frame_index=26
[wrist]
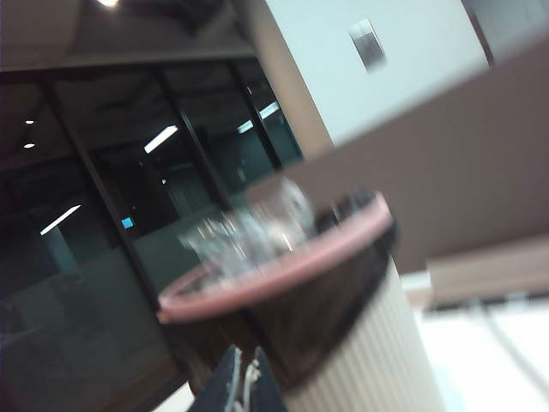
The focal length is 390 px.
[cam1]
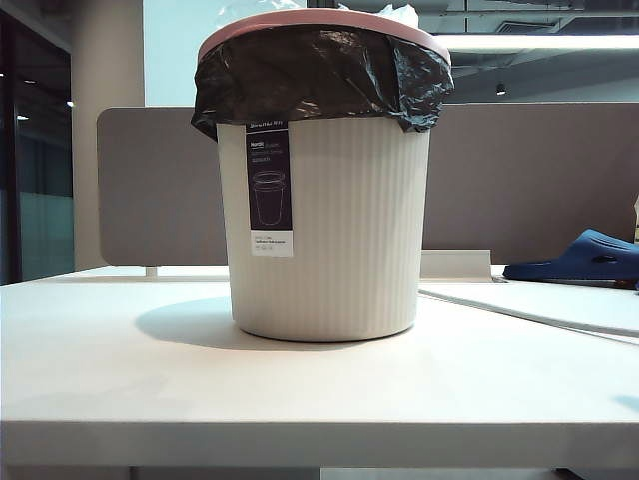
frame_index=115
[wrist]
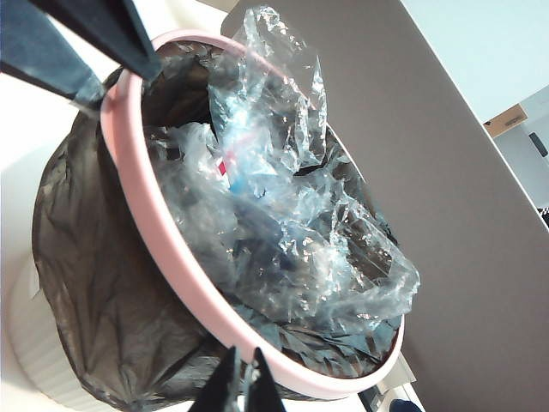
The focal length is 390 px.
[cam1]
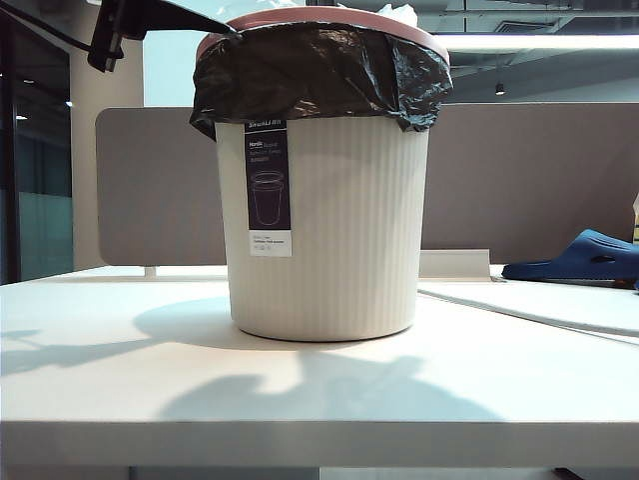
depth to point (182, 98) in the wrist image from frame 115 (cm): 27
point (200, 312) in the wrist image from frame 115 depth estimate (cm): 16
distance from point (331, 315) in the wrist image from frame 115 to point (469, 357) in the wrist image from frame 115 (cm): 55
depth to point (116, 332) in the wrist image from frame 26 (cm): 286
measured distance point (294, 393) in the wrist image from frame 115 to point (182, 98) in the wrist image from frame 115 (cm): 20
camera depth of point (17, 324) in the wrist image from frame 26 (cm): 248
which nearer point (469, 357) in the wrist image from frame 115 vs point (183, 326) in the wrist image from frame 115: point (183, 326) in the wrist image from frame 115
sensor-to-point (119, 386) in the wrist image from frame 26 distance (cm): 277
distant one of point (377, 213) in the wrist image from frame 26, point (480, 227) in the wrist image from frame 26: point (480, 227) in the wrist image from frame 26
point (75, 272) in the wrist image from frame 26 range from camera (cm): 281
